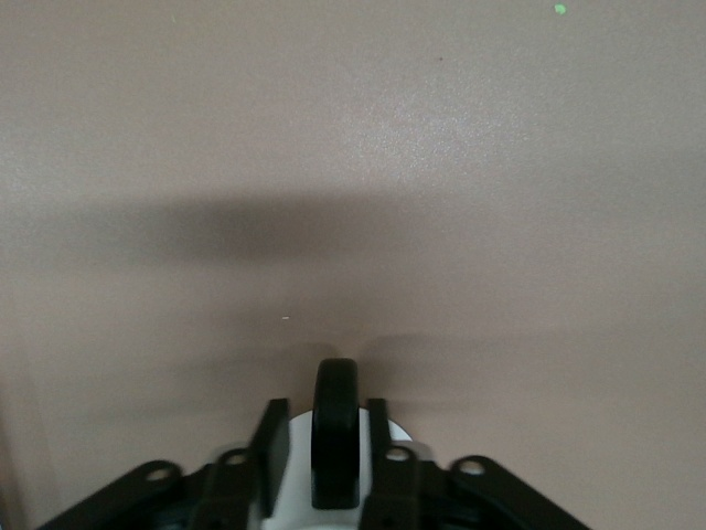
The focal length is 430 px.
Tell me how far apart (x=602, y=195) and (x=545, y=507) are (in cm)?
14.4

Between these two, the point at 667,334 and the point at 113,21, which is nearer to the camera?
the point at 113,21

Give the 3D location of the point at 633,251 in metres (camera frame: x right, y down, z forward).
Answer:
(0.127, -0.007, 0.194)

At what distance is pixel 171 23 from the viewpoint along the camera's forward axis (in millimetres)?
175

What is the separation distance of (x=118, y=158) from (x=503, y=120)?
6.62 inches

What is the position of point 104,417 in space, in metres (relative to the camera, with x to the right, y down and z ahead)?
(-0.126, 0.075, 0.211)

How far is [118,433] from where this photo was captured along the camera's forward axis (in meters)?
0.213

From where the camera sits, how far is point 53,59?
17.8 centimetres

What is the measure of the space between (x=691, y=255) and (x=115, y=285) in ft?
0.874

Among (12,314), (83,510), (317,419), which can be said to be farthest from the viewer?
(12,314)

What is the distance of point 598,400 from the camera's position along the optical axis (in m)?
0.209

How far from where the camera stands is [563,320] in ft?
0.658

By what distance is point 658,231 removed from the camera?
0.192 m

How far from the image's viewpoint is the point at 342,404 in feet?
0.504

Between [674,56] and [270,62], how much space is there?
0.169m

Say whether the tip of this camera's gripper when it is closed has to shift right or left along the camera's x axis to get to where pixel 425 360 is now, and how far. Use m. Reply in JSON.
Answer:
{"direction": "right", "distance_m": 0.044}

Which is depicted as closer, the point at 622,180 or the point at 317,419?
the point at 317,419

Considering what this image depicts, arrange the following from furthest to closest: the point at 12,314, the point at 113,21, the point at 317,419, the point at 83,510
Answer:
1. the point at 12,314
2. the point at 113,21
3. the point at 317,419
4. the point at 83,510

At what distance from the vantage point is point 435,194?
18.9 centimetres

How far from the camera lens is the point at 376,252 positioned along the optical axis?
0.637ft

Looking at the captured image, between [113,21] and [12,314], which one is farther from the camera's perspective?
[12,314]

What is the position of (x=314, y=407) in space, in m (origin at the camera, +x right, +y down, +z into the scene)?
(-0.015, 0.051, 0.155)

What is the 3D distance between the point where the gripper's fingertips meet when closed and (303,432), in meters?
0.037

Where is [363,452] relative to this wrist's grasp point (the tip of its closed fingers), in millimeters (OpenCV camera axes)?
(14, 13, 4)

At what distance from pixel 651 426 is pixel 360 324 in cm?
15.6

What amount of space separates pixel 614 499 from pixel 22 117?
33.7 cm

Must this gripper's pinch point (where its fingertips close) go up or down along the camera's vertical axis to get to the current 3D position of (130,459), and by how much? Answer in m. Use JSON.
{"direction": "down", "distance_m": 0.039}
